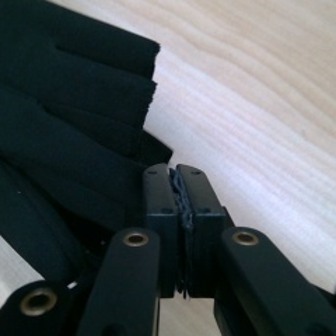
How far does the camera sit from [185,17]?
0.771 ft

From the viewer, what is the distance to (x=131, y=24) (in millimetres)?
230

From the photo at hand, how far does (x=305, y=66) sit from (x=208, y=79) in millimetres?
73

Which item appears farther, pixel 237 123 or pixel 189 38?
pixel 189 38

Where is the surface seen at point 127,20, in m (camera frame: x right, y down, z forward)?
(-0.031, -0.113, 0.231)

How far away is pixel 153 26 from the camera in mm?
231

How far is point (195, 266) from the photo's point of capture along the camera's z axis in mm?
80

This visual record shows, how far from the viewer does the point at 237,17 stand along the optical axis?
0.780ft

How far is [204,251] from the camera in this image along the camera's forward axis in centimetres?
8.0

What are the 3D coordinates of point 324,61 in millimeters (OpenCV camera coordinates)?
(113, -78, 230)

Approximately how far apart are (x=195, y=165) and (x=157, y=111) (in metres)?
0.046

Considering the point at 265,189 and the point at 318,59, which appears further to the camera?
the point at 318,59

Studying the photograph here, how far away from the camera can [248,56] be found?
227 millimetres

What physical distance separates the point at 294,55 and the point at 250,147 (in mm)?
84

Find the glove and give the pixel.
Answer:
[175, 174]

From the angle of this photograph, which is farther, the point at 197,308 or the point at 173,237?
the point at 197,308

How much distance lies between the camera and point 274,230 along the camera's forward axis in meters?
0.187
